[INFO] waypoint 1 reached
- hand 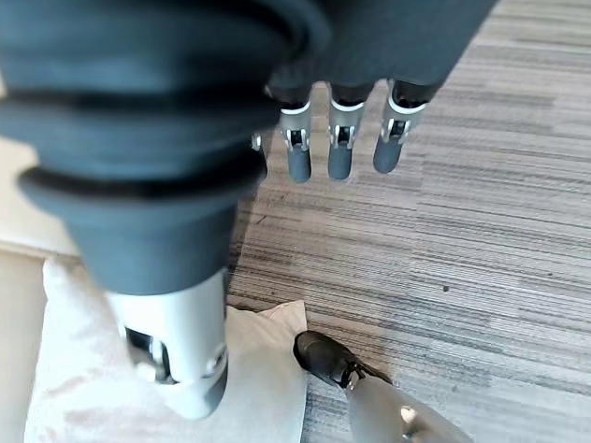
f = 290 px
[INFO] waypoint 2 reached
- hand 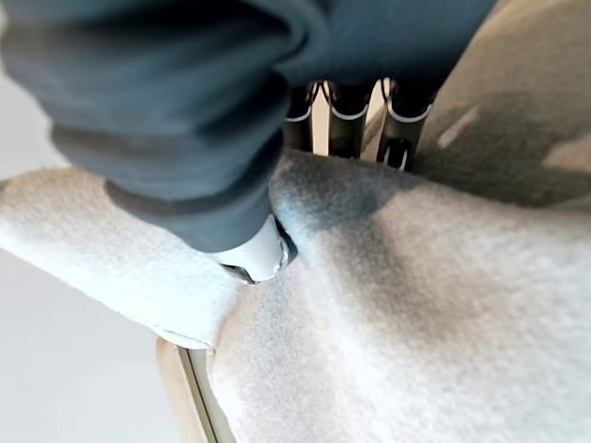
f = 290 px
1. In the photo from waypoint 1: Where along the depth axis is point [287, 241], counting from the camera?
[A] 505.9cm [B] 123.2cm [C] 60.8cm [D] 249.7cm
[C]
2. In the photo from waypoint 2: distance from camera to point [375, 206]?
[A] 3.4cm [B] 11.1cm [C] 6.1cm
[B]
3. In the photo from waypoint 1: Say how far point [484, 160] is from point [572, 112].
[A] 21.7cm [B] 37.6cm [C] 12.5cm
[A]
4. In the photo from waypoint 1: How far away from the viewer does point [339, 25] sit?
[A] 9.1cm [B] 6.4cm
[B]
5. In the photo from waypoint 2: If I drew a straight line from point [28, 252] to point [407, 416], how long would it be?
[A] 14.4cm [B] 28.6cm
[A]
